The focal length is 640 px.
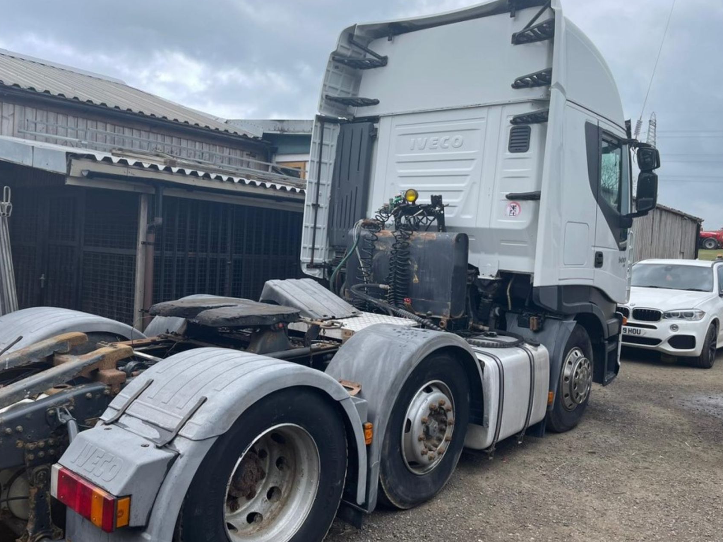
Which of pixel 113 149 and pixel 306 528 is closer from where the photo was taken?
pixel 306 528

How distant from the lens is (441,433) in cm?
409

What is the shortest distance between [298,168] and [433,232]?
7.44m

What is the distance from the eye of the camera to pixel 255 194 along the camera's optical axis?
312 inches

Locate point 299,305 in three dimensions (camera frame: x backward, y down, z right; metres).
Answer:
(-4.77, 0.26, -0.46)

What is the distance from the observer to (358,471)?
3.35 metres

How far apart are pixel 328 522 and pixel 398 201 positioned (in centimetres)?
297

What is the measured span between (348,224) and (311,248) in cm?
45

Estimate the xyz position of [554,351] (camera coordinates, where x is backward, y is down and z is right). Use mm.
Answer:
(-5416, 671, 1612)

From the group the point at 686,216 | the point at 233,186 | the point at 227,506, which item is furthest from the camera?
the point at 686,216

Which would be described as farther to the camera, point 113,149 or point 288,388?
point 113,149

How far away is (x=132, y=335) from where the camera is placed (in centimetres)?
446

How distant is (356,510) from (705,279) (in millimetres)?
9285

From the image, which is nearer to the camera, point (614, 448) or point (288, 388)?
point (288, 388)

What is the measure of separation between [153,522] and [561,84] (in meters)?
4.23

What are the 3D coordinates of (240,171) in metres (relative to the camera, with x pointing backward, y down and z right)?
(-9.16, -1.43, -1.75)

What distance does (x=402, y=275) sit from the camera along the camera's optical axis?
205 inches

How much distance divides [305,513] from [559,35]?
3882mm

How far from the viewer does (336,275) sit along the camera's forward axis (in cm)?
586

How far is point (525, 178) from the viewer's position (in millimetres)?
5233

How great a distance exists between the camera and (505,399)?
4635 mm

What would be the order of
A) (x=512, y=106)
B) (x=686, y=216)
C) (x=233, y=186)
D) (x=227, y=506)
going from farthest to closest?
(x=686, y=216) → (x=233, y=186) → (x=512, y=106) → (x=227, y=506)

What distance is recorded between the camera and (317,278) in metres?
6.48
